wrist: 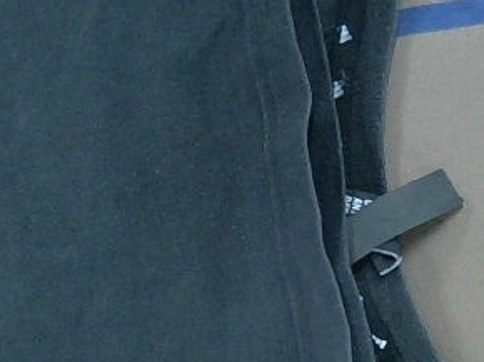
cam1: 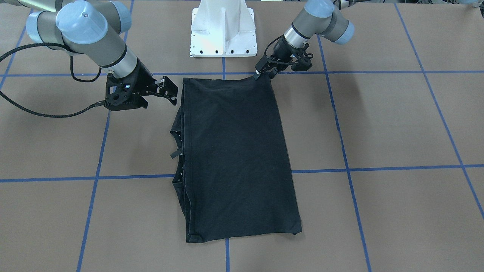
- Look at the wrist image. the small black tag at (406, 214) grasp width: 1.7 centimetres
